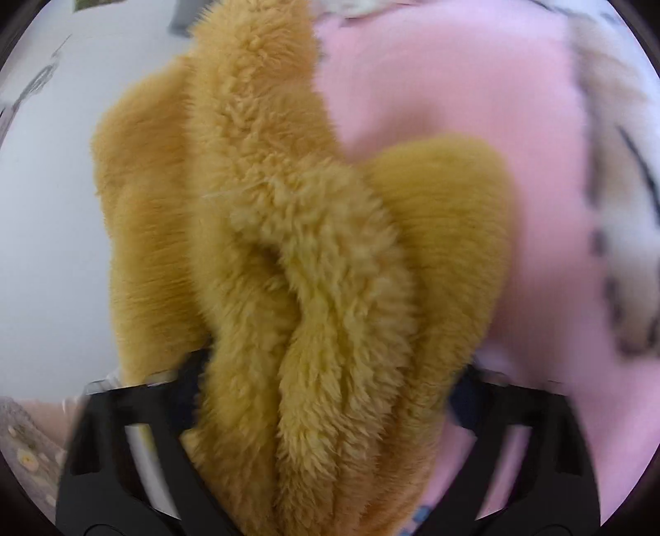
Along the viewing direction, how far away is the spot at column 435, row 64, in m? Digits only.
0.095
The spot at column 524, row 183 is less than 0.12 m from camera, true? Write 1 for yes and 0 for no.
1
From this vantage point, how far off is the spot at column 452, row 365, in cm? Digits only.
6.8
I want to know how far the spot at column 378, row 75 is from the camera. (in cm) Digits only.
13.5
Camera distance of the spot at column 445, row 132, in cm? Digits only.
9.6
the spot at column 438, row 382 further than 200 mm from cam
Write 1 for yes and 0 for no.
0
